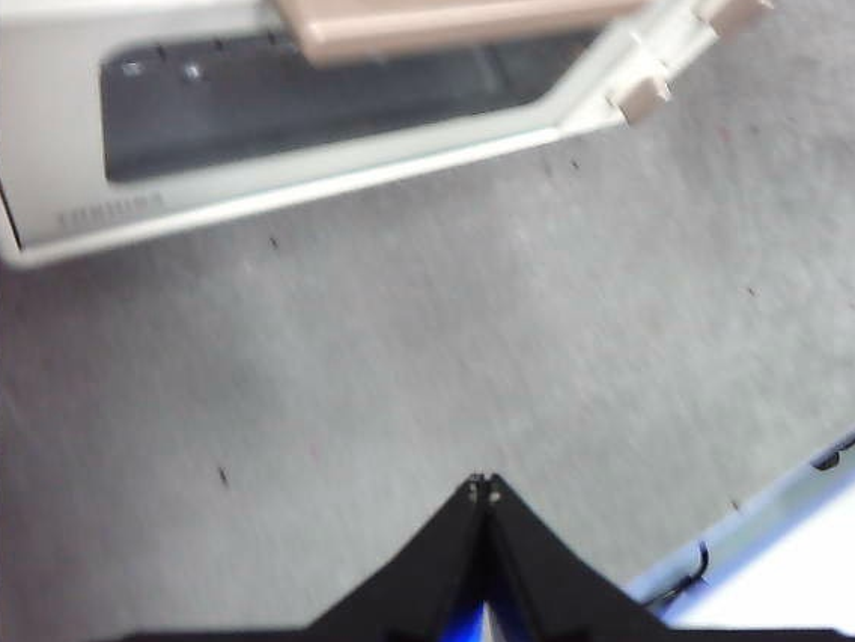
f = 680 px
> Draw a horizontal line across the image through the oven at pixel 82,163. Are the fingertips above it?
No
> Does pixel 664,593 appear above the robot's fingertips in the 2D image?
No
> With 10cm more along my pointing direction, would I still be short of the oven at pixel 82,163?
Yes
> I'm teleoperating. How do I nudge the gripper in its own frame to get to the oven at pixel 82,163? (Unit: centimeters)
13.9cm to the left, 5.1cm up and 14.0cm forward
